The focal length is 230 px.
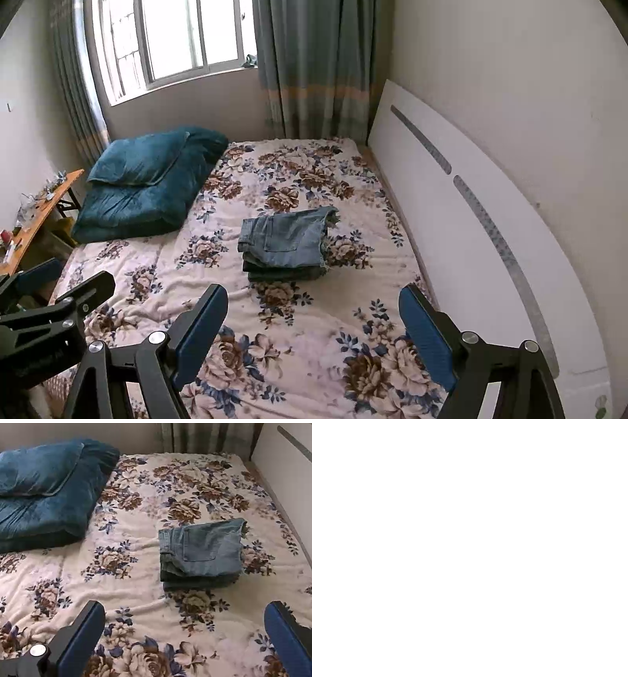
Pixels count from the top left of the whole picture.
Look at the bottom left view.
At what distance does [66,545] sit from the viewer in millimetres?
1026

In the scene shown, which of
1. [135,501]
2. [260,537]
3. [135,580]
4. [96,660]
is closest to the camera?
[96,660]

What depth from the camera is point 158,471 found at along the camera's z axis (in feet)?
4.459

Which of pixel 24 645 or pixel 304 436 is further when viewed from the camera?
pixel 304 436

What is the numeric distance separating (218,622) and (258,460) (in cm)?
122.8

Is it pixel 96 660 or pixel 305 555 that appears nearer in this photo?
pixel 96 660

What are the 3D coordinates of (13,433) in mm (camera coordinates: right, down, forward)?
(-1335, -1007, 1595)

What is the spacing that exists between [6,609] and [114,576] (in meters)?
0.506

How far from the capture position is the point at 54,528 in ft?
3.191

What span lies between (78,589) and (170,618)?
37.4 centimetres

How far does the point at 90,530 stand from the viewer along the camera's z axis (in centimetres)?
107.8

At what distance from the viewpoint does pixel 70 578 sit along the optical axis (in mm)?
903

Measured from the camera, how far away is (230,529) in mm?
798

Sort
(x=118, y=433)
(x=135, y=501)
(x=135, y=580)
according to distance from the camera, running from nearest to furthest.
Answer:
(x=135, y=580) < (x=135, y=501) < (x=118, y=433)

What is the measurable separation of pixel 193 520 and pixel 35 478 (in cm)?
85.7

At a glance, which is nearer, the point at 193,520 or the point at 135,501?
the point at 193,520

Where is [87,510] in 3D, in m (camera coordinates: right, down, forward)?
(-0.341, -0.192, 1.088)

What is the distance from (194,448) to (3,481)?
1.367 m

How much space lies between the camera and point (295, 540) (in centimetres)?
95.0

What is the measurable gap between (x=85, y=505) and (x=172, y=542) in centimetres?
52.8

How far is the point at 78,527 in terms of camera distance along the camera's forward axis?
1.012m

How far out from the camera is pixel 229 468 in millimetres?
1369

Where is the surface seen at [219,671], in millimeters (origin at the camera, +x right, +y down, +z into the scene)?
(186, 380, 626)
